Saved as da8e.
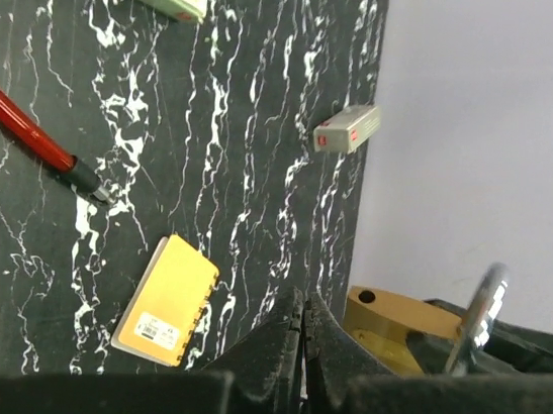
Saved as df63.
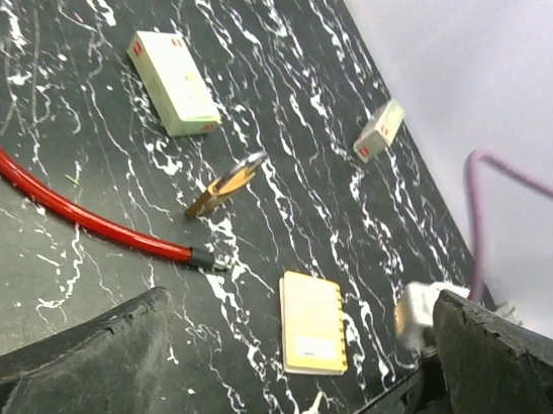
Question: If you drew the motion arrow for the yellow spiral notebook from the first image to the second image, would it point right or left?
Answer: right

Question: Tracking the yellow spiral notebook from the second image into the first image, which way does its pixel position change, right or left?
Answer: left

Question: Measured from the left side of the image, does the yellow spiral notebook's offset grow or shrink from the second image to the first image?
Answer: shrink

